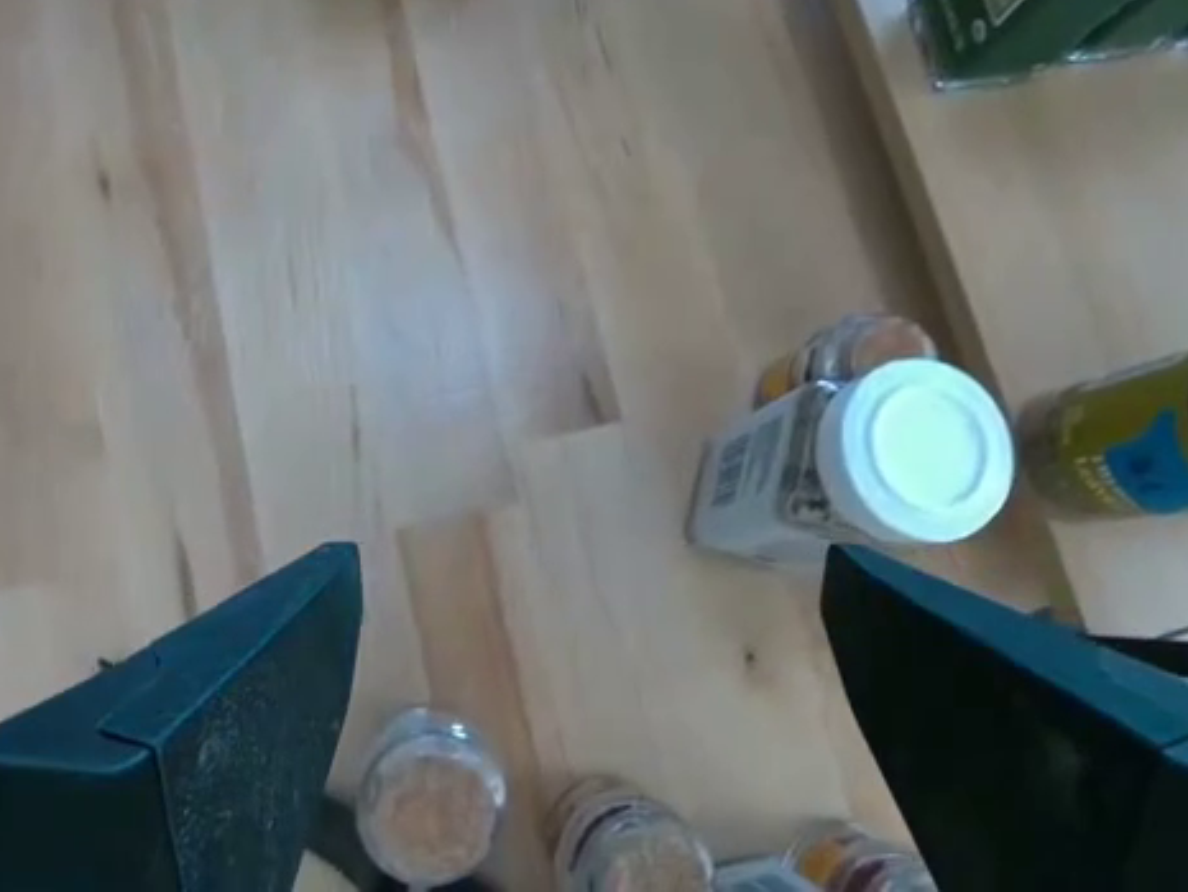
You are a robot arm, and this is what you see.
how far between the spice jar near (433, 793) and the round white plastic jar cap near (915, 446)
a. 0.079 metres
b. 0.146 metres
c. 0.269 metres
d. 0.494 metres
b.
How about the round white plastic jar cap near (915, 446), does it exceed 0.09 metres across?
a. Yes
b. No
b.
